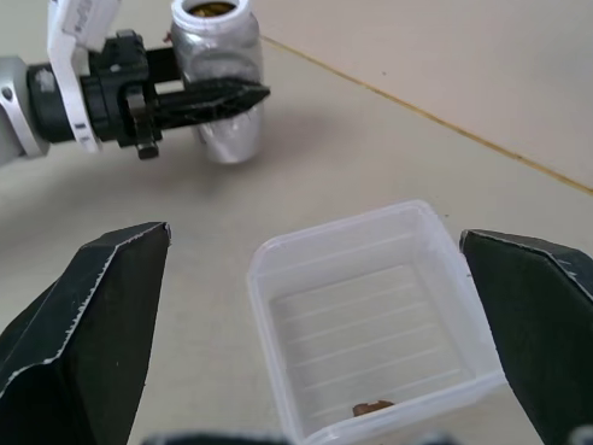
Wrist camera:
Question: Determine whether the spot at pixel x=281, y=325 or the spot at pixel x=212, y=189 is closer to the camera.
Answer: the spot at pixel x=281, y=325

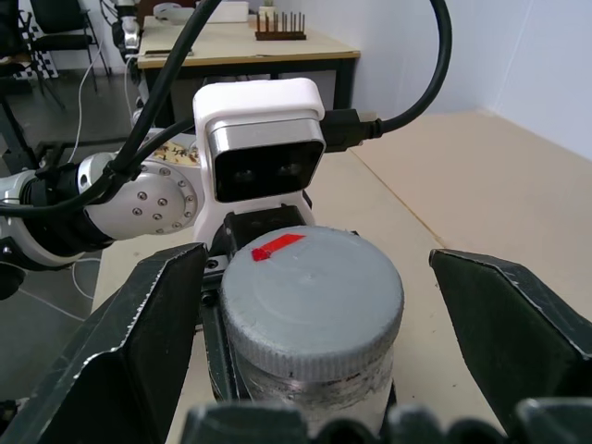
Question: Determine whether the spot at pixel x=275, y=134 or the spot at pixel x=386, y=387 is closer to the camera.
Answer: the spot at pixel x=386, y=387

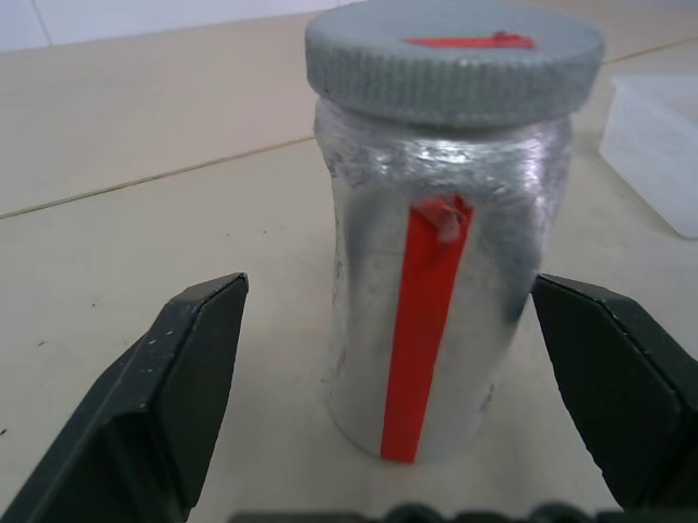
Question: Determine whether the spot at pixel x=289, y=440 or the spot at pixel x=239, y=305 is closer to the camera.
Answer: the spot at pixel x=239, y=305

